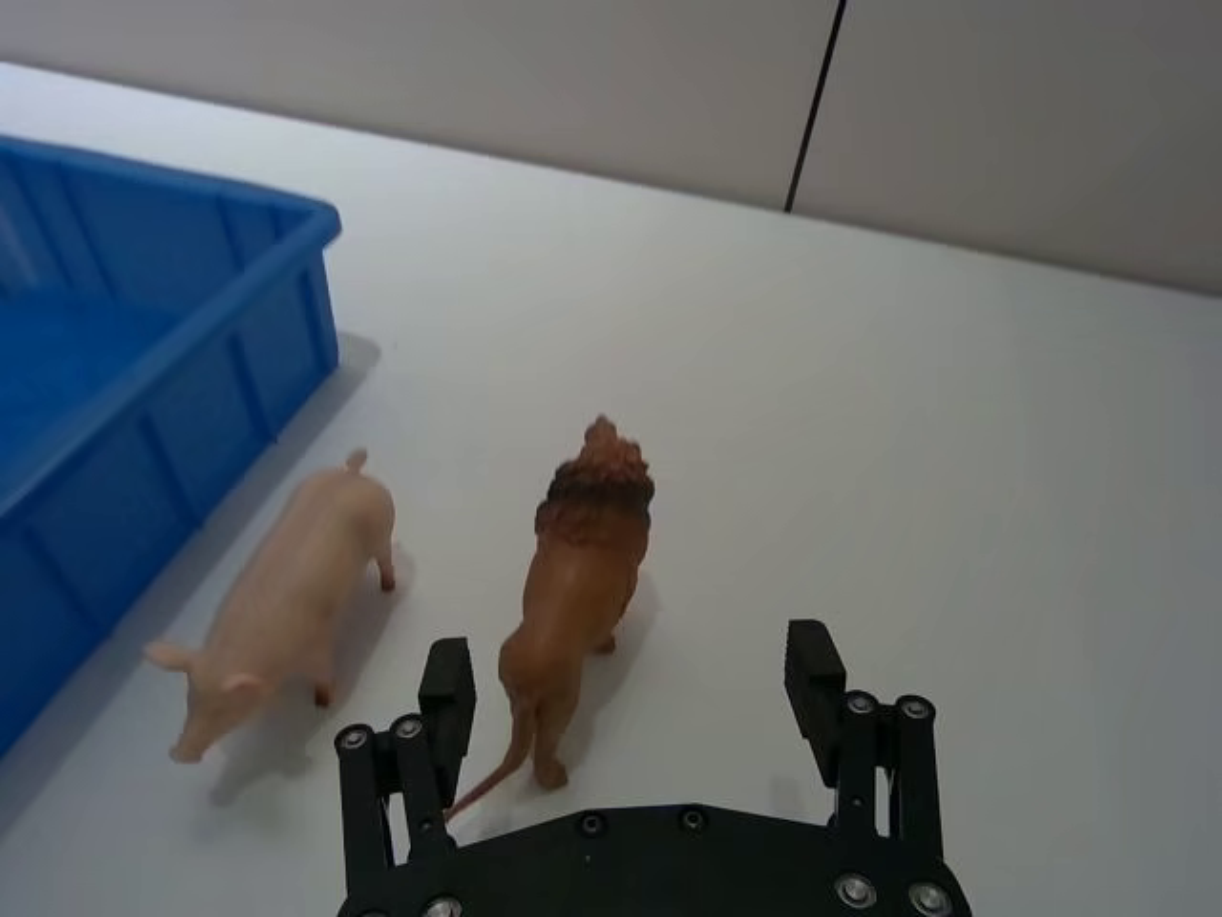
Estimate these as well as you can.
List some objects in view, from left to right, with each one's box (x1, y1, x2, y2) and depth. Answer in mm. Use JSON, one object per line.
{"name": "blue plastic bin", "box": [0, 136, 340, 755], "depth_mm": 339}
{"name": "pink pig figurine", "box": [145, 449, 395, 762], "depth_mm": 194}

